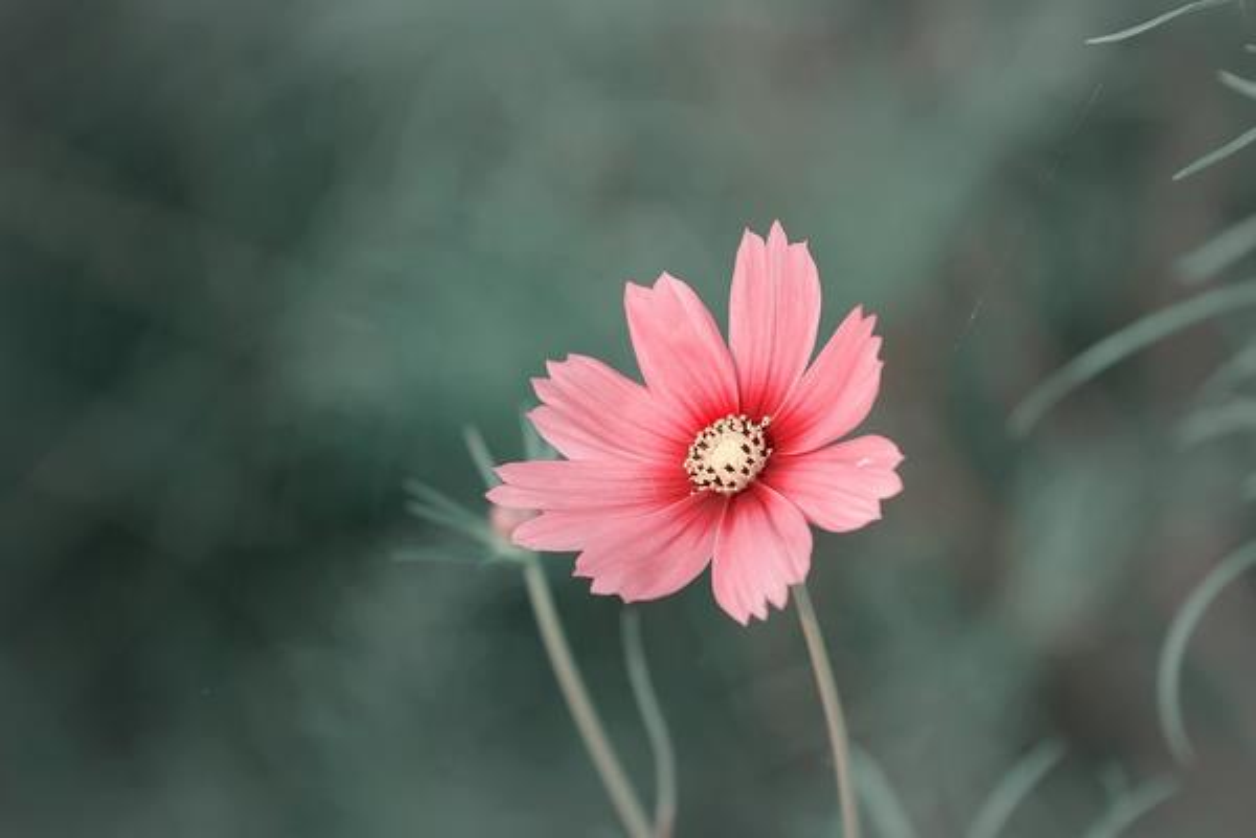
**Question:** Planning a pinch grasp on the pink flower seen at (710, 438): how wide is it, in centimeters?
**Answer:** 6.0 cm

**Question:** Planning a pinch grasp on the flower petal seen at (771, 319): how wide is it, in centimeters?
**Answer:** 1.3 cm

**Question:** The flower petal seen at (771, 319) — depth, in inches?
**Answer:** 13.2 in

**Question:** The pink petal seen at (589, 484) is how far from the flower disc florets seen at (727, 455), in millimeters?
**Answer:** 22 mm

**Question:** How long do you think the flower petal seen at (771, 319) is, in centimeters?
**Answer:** 2.8 cm

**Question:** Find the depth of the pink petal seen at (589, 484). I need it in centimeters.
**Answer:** 33.8 cm

